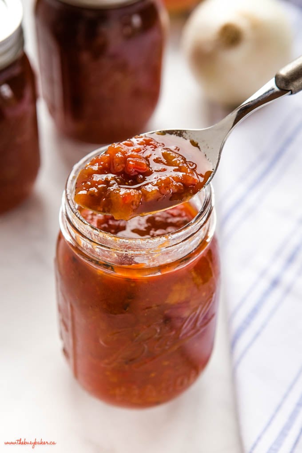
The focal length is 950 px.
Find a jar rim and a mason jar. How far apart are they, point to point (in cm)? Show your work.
Jar rim: pixel (131, 242), depth: about 43.6 cm
Mason jar: pixel (137, 302), depth: about 45.3 cm
Gap in the image plane: about 2.9 cm
Depth gap = 45.3 - 43.6 = 1.7 cm
Distance = sqrt(gap in the image plane^2 + depth gap^2) = sqrt(2.9^2 + 1.7^2) = 3.4 cm
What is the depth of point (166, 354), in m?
0.481
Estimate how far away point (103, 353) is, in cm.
47.9
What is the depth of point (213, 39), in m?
0.654
